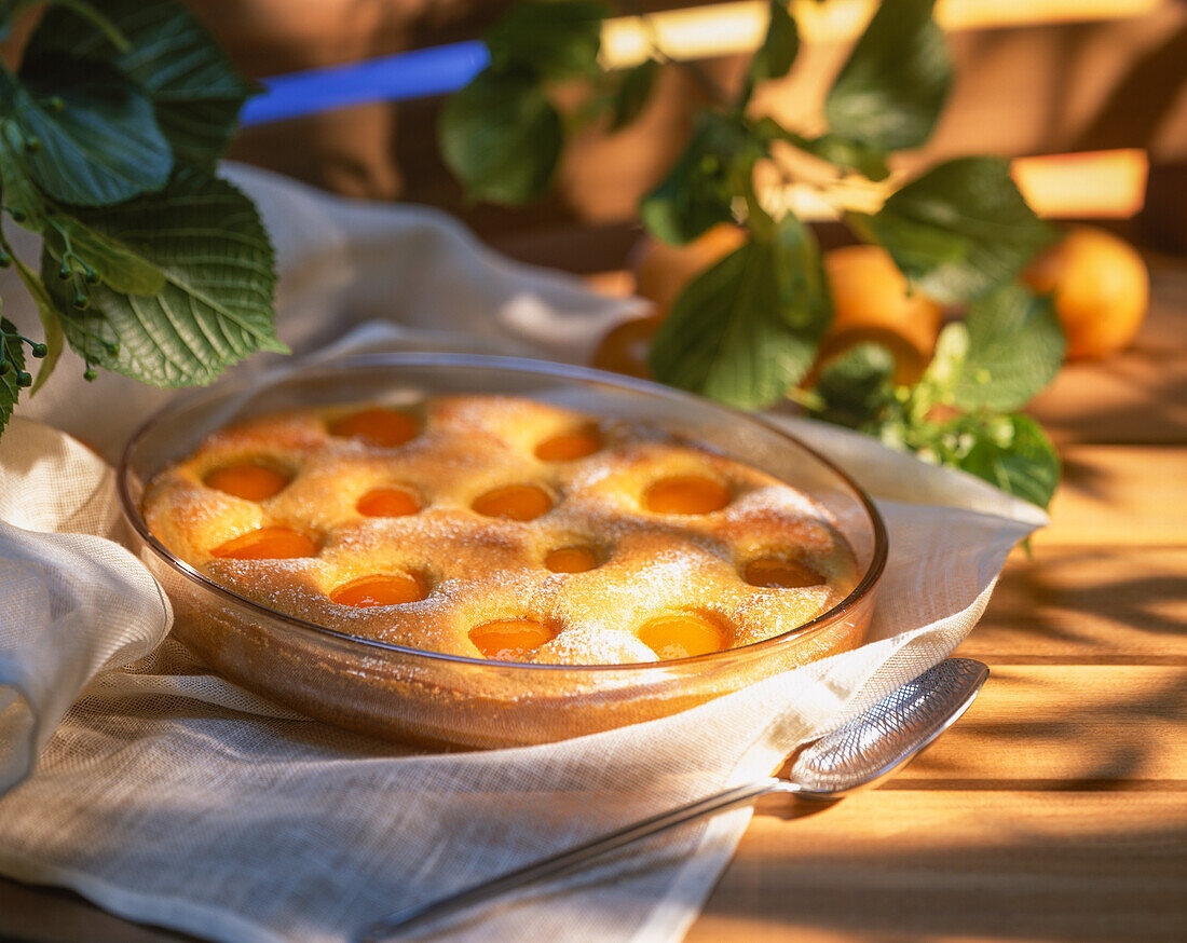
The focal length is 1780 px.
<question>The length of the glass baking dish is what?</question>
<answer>23.7 cm</answer>
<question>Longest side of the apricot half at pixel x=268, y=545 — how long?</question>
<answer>3.8 cm</answer>
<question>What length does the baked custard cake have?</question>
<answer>25.5 cm</answer>
